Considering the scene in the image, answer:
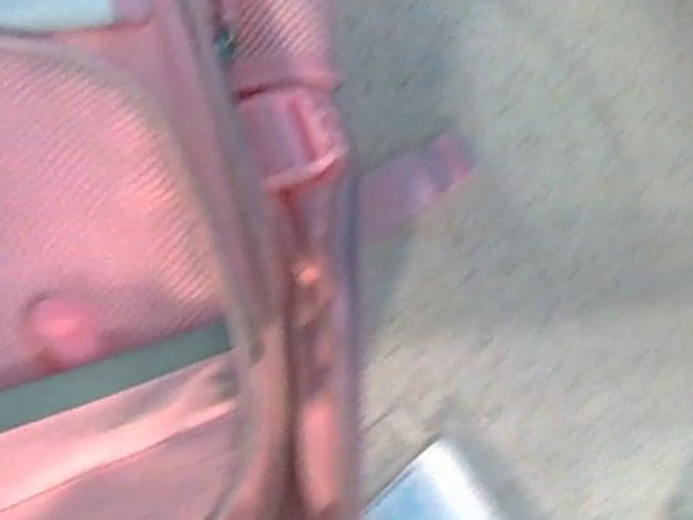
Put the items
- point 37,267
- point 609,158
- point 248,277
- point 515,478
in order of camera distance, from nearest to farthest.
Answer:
point 37,267, point 248,277, point 515,478, point 609,158

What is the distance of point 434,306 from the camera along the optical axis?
0.347m

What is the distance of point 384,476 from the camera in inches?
12.10

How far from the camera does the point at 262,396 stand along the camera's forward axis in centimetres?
22.6

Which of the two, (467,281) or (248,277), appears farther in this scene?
(467,281)

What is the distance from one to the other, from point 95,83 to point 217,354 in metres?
0.082

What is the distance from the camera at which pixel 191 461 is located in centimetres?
21.3

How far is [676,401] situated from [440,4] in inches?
10.29

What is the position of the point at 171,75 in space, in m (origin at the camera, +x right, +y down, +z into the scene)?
(-0.053, -0.057, 0.244)

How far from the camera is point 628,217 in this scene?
0.442 m

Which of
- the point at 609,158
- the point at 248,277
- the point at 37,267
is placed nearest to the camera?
the point at 37,267

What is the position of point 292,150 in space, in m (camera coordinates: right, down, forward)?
(-0.018, -0.038, 0.270)

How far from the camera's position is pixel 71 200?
20.6 cm

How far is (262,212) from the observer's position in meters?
0.258

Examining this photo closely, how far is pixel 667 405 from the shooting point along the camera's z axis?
0.410 meters

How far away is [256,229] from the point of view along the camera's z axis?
25.0 centimetres

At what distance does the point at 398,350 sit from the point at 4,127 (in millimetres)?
183

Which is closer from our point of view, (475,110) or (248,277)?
(248,277)

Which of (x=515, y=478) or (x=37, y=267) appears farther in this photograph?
(x=515, y=478)

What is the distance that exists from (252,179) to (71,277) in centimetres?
7.6

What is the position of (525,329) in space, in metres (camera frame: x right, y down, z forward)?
(0.091, 0.035, 0.372)

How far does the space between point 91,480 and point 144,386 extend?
1.10 inches

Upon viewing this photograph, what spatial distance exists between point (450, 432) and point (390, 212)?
10.5 cm
